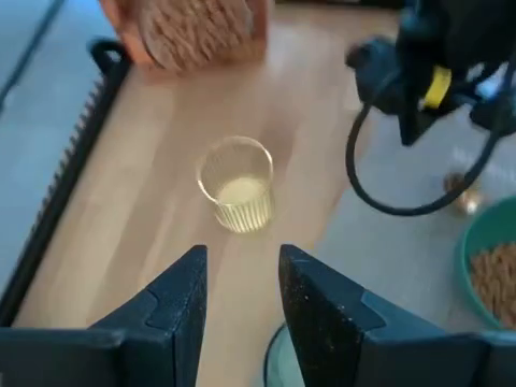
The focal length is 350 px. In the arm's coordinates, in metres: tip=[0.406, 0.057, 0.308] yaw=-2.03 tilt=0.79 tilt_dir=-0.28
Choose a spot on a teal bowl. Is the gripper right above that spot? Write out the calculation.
Teal bowl: pixel (513, 220)
Spot straight below the gripper: (267, 327)
Error right in the image: about 0.259 m
Error up in the image: about 0.097 m
Image right, in the arm's axes = (cos(yaw), sin(yaw)) = (cos(-2.03), sin(-2.03)) = (-0.443, -0.896)
Image up, in the arm's axes = (-sin(yaw), cos(yaw)) = (0.896, -0.443)
Move = error right * image right + error up * image up = 0.259 * (-0.443, -0.896) + 0.097 * (0.896, -0.443) = (-0.028, -0.275) m
Goal = tip + move = (0.406, 0.057) + (-0.028, -0.275) = (0.378, -0.218) m
Distance to move = sqrt((-0.028)^2 + (-0.275)^2) = 0.276 m
Lined up (within 0.02 m)? 0.276 >= 0.02, so no
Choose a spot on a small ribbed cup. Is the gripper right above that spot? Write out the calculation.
Small ribbed cup: pixel (235, 166)
Spot straight below the gripper: (267, 327)
Error right in the image: about -0.026 m
Error up in the image: about 0.187 m
Image right, in the arm's axes = (cos(yaw), sin(yaw)) = (cos(-2.03), sin(-2.03)) = (-0.443, -0.896)
Image up, in the arm's axes = (-sin(yaw), cos(yaw)) = (0.896, -0.443)
Move = error right * image right + error up * image up = -0.026 * (-0.443, -0.896) + 0.187 * (0.896, -0.443) = (0.179, -0.060) m
Goal = tip + move = (0.406, 0.057) + (0.179, -0.060) = (0.585, -0.003) m
Distance to move = sqrt(0.179^2 + (-0.060)^2) = 0.189 m
Lined up (within 0.02 m)? 0.189 >= 0.02, so no
